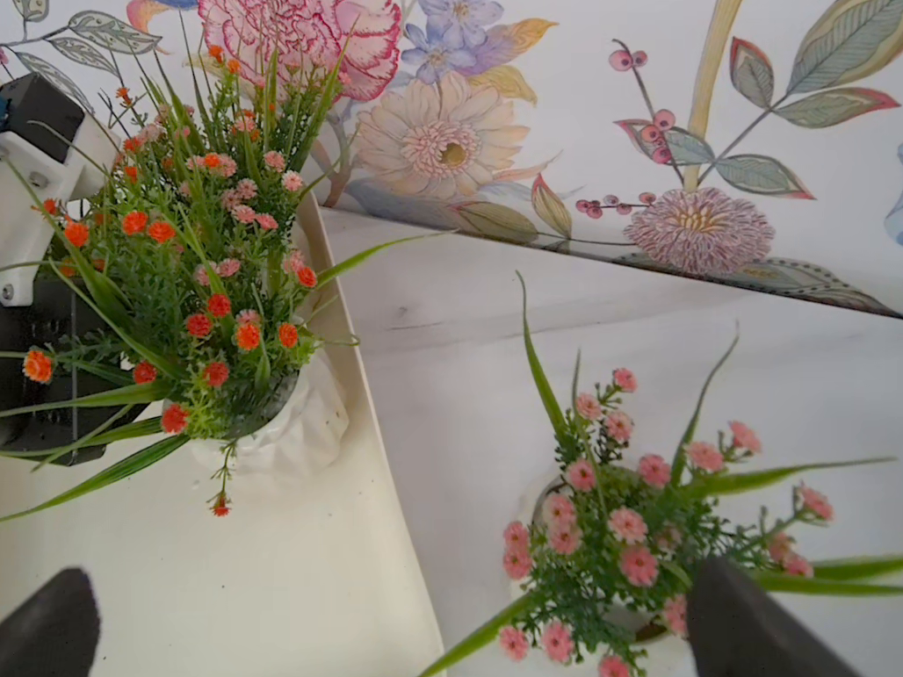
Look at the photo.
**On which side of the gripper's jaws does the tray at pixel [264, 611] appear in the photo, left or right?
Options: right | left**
left

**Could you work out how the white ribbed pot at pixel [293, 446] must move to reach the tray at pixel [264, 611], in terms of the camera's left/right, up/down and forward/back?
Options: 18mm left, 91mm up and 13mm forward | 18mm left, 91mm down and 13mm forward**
18mm left, 91mm down and 13mm forward

